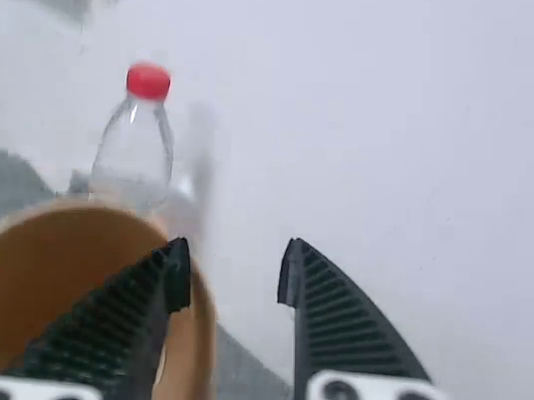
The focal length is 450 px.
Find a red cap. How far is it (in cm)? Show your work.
Location: (147, 79)
Endpoints: (127, 81), (169, 81)
Size in pixels = 169 − 127 = 42 px
Real size ≈ 2.9 cm
Distance = focal length × real size ÷ size in pixels = 450 × 2.9 ÷ 42 = 31.1 cm
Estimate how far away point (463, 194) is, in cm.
29.5
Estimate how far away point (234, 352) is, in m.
0.410
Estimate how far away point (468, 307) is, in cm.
30.7
